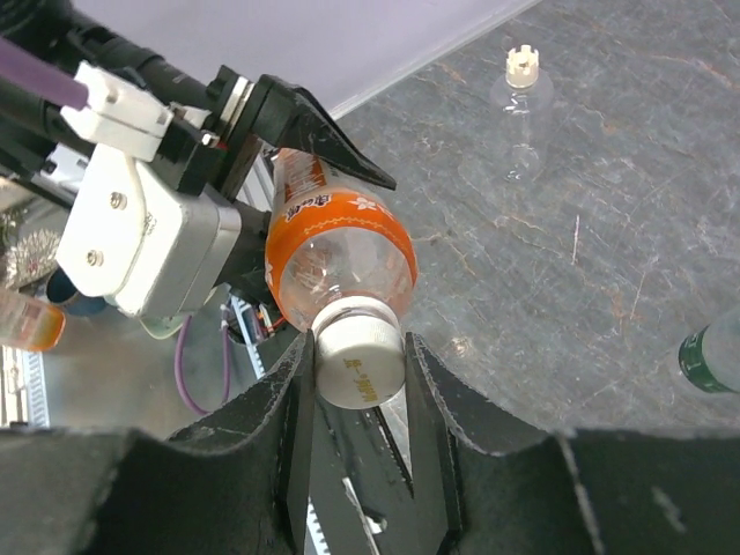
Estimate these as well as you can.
> So how far away from us is the green-label bottle at (711, 353) in this picture (m)? Roughly is fine. Tell me briefly.
About 0.37 metres.
> What's the depth to point (198, 431) (m)? Roughly is fine. Tell me briefly.
The camera is 0.07 metres from point (198, 431).
> Pick the nearer of the white cap at (524, 64) and point (93, 311). Tell me briefly.
The white cap at (524, 64) is nearer the lens.
> Is it point (463, 405) or point (221, 345) that's farther from the camera? Tell me briefly.
I think point (221, 345).
> Could you estimate how far point (117, 333) is from the camera (m)? Roughly is fine. Tell me briefly.
0.70 metres, roughly.
> Say which is nearer to the lens: point (511, 419) or point (550, 152). Tell me briefly.
That would be point (511, 419).
